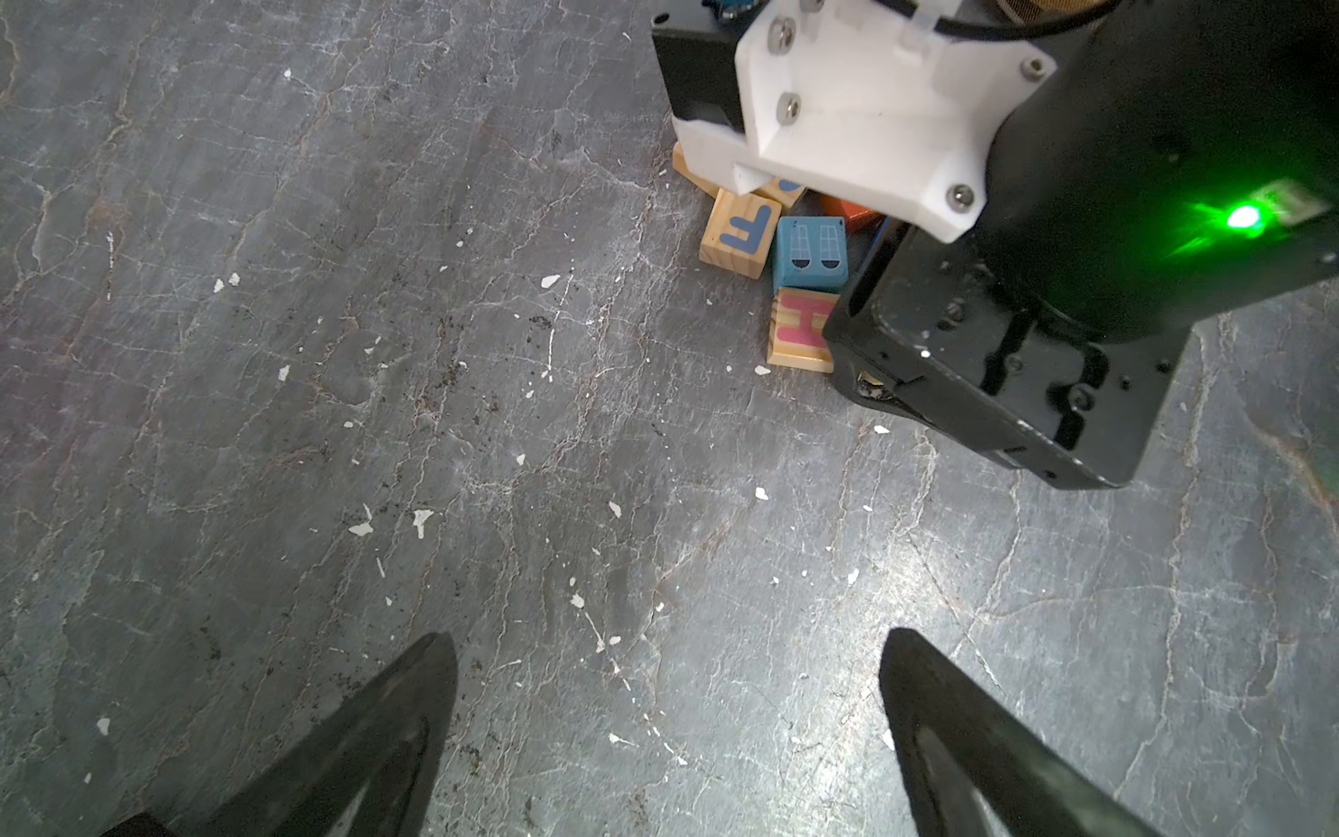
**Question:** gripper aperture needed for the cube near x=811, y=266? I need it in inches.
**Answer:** approximately 1.2 inches

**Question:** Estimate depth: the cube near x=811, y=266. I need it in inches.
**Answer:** approximately 7.9 inches

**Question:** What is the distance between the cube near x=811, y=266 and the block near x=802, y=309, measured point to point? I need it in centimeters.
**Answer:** approximately 1.8 centimeters

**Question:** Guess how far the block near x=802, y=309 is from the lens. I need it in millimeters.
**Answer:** approximately 201 millimeters

